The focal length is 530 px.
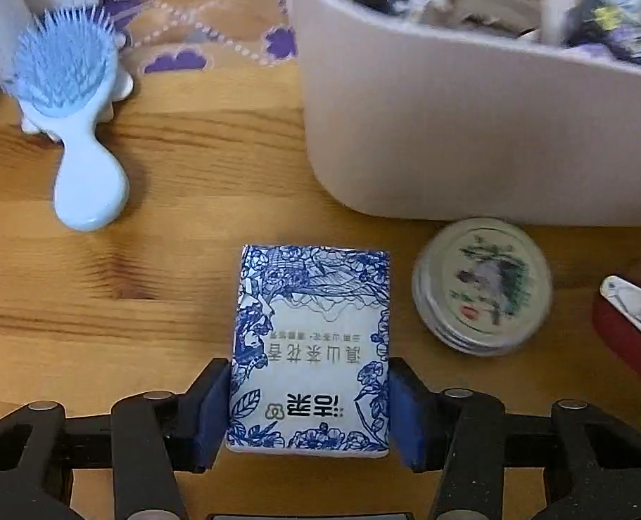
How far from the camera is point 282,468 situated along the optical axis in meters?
0.19

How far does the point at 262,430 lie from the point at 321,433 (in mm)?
14

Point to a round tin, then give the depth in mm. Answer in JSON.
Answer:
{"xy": [483, 284], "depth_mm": 192}

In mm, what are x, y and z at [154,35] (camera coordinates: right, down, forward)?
(-94, -127, 269)

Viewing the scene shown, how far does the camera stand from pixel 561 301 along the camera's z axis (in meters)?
0.20

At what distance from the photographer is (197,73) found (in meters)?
0.26

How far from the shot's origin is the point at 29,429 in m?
0.08

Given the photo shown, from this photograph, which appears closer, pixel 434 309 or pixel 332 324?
pixel 332 324

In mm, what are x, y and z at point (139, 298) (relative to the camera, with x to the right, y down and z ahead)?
(-77, 16, 215)

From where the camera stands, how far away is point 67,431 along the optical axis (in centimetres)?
8.7

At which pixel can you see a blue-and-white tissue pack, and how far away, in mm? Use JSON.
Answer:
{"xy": [311, 320], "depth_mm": 132}

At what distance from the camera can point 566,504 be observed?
2.45 inches

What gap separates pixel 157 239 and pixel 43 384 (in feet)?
0.26

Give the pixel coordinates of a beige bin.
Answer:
(452, 123)

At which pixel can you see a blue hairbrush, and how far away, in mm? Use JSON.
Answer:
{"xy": [72, 95], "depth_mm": 227}

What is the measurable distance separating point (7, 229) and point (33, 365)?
0.07 meters

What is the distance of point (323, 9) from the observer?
0.12 m

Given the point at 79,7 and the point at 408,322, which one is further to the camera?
the point at 79,7

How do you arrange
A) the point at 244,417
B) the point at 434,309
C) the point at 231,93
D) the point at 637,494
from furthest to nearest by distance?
the point at 231,93 > the point at 434,309 > the point at 244,417 > the point at 637,494

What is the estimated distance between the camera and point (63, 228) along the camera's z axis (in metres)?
0.22

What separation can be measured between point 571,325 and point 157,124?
211 mm
